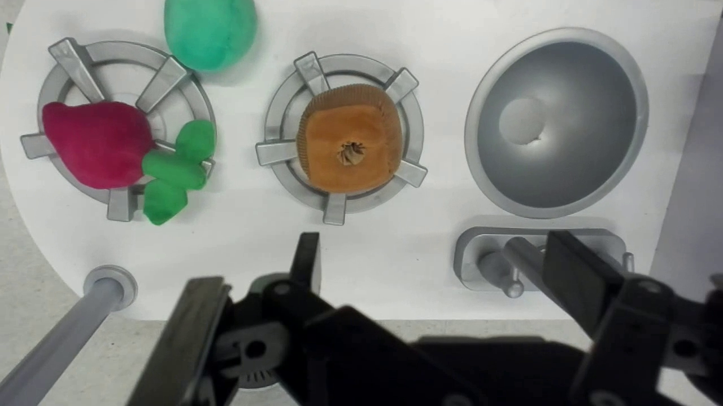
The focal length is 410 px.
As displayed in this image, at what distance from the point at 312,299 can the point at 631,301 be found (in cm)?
8.3

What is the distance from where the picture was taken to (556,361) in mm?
90

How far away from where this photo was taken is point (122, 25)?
12.49 inches

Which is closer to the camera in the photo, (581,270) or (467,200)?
(581,270)

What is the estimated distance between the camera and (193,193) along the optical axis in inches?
13.94

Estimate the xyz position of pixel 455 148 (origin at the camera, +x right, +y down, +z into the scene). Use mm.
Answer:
(82, -49, 361)

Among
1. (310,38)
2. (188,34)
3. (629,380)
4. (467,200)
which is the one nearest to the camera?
(629,380)

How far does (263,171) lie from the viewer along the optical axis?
0.354 metres

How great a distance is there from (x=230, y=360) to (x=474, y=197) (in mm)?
301

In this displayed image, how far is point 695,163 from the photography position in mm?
360

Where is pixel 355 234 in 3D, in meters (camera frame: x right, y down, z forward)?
(-0.006, 0.028, 0.377)

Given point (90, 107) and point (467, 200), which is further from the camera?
point (467, 200)

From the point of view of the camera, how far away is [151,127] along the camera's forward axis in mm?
329

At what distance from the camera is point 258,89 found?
335 millimetres

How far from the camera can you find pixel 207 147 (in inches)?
12.80

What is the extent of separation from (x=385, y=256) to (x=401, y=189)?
2.63 inches

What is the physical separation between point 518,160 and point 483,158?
0.036m

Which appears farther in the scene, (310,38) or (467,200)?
(467,200)

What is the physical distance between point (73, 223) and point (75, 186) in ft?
0.115

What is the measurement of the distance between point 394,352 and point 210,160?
0.288m

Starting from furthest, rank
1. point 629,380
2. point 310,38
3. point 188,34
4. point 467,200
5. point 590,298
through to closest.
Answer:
1. point 467,200
2. point 310,38
3. point 188,34
4. point 590,298
5. point 629,380

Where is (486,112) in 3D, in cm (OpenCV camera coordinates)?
(10.7, -7.9, 35.5)

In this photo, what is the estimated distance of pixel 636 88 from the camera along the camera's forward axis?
354 millimetres
